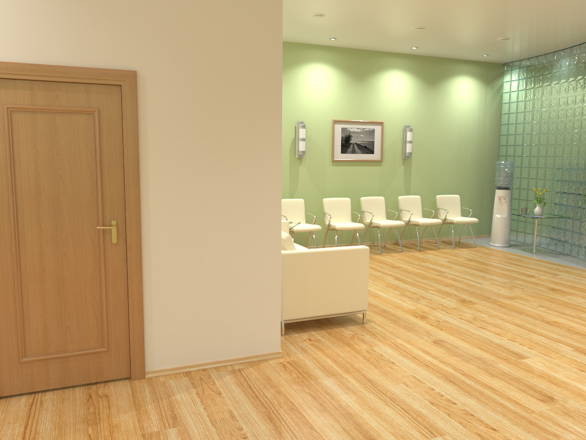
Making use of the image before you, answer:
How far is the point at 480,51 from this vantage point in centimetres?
858

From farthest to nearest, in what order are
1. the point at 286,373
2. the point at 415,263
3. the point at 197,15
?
the point at 415,263, the point at 286,373, the point at 197,15

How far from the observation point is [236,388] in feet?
11.4

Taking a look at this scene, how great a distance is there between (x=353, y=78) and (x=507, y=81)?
3261 mm

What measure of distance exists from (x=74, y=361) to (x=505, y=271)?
573cm

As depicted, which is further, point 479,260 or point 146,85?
point 479,260

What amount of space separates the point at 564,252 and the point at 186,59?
7.35 metres

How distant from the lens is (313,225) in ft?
25.8

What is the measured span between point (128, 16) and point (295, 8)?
3.33 metres

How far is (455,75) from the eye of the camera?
931 centimetres

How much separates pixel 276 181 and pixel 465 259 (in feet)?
16.4

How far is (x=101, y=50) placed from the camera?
325 cm

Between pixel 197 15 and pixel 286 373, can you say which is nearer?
pixel 197 15

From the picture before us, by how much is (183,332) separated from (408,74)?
6.83 meters

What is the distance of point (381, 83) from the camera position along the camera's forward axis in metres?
8.73

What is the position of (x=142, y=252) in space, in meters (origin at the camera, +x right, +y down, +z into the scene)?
(-1.04, 0.23, 3.50)

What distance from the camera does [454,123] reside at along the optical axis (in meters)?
9.43

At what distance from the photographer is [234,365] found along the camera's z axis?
3845 millimetres

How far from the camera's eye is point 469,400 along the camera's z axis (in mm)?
3319

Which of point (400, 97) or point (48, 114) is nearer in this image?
point (48, 114)

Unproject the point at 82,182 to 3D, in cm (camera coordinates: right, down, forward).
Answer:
(-137, -24, 331)

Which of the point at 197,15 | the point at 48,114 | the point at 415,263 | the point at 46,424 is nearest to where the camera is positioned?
the point at 46,424

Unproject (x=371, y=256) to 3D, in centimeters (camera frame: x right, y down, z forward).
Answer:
(125, 58, 806)
